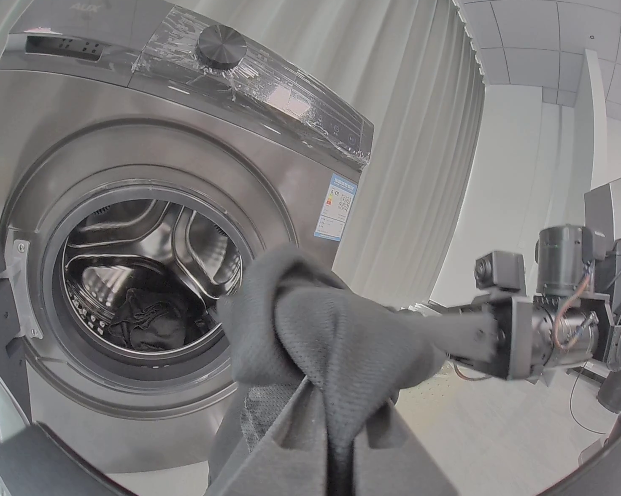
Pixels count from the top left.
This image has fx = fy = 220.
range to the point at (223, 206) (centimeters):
27.7
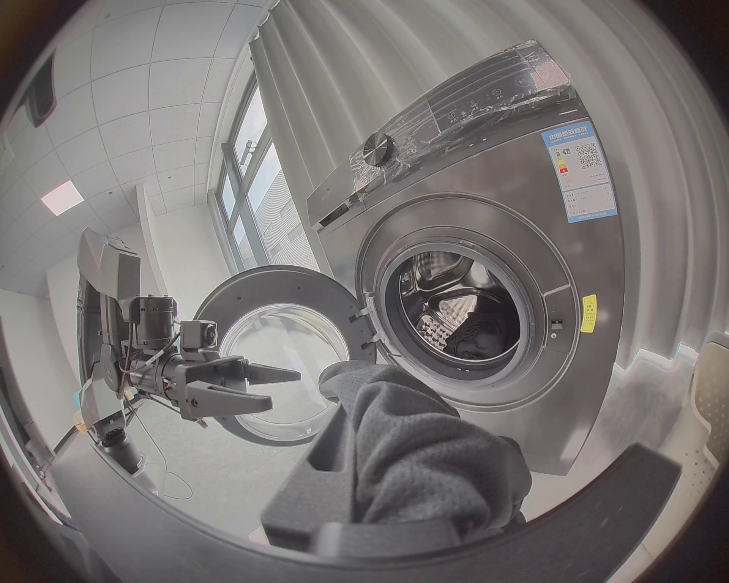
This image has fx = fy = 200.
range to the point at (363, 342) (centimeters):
47.2
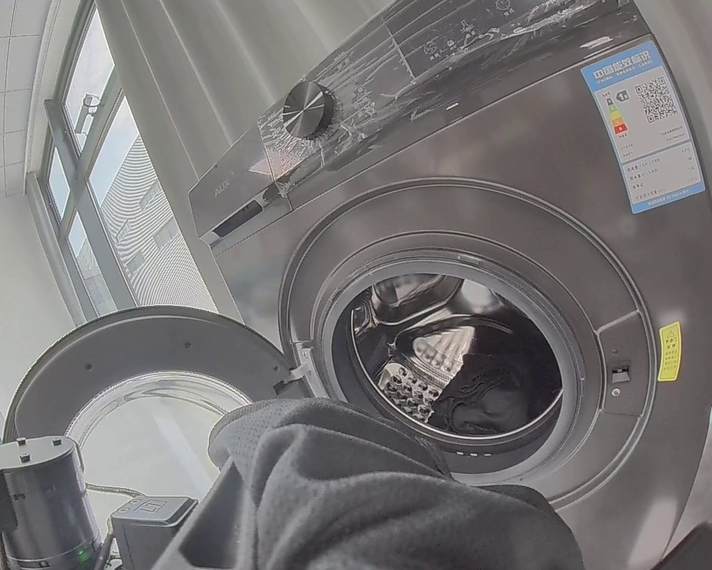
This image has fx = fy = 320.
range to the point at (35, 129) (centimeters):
177.9
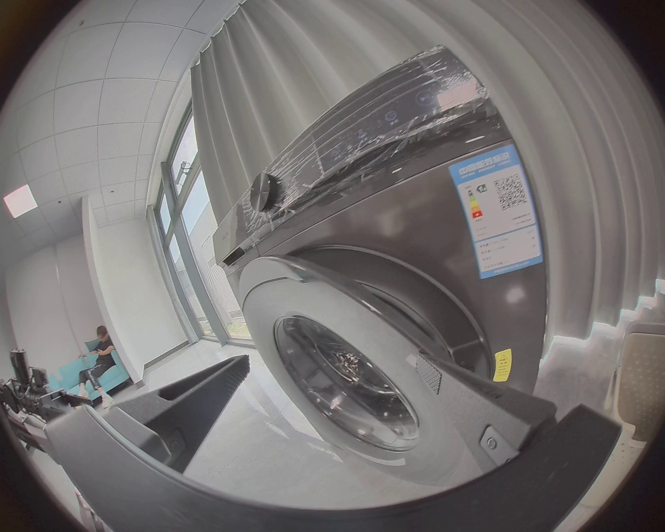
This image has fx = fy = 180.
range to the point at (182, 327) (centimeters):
277.0
